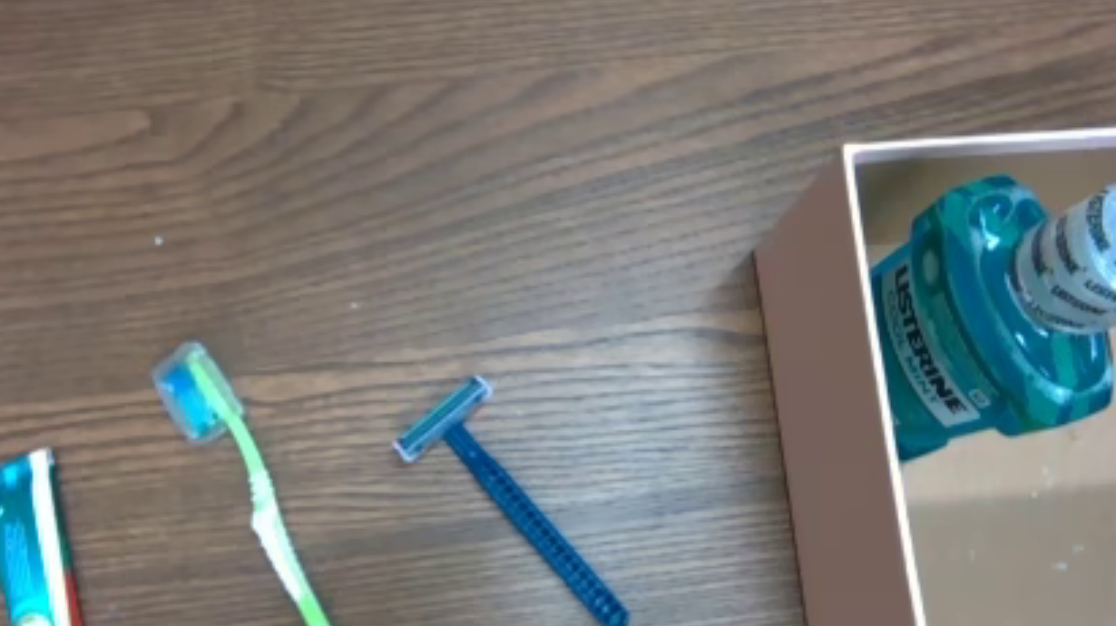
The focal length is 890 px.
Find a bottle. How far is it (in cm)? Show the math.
Position in the image: (1005, 289)
Endpoints: (1016, 182), (1069, 422)
Span in pixels = sqrt((1069 - 1016)^2 + (422 - 182)^2) = 246 px
Real span: about 7.0 cm
Depth = focal length * real span / span in pixels = 890 * 7.0 / 246 = 25.3 cm
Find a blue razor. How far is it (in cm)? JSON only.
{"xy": [442, 425], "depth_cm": 34.5}
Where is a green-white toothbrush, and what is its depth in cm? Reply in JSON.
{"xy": [208, 412], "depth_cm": 34.7}
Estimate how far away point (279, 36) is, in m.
0.388
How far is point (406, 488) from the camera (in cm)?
35.6
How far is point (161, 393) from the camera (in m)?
0.348
